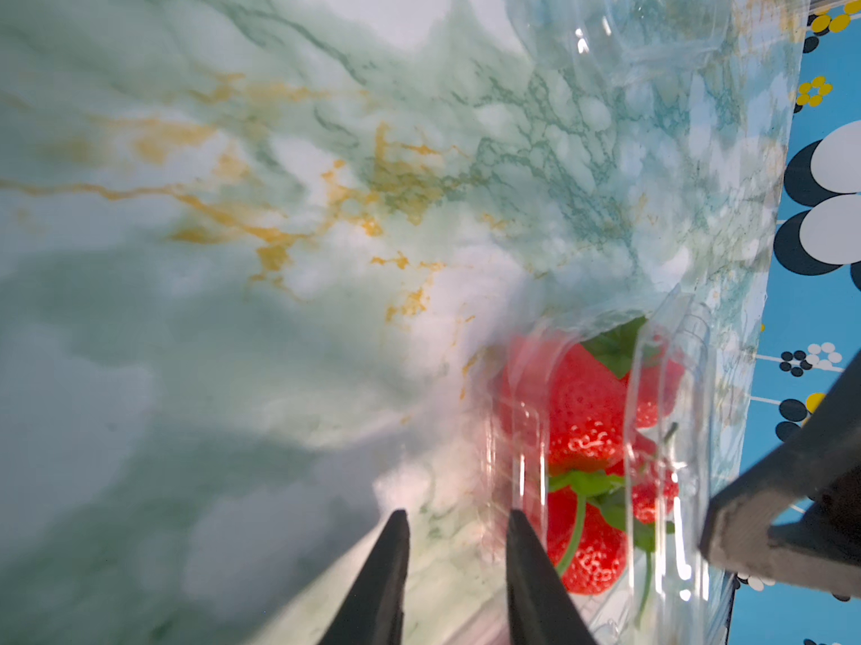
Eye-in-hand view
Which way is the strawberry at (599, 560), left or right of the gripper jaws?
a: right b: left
a
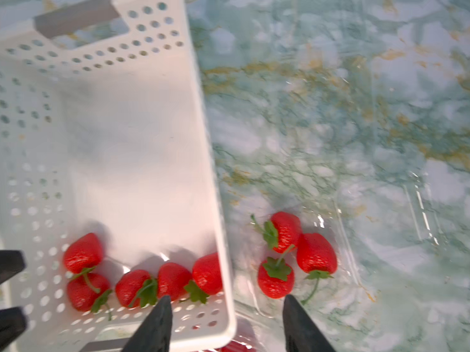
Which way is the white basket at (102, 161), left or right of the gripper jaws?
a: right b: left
b
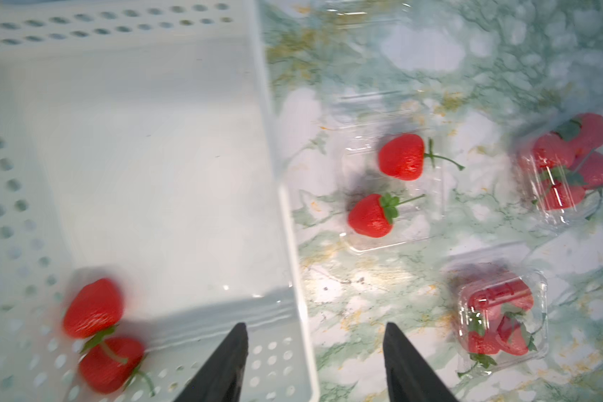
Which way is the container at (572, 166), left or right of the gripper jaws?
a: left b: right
b
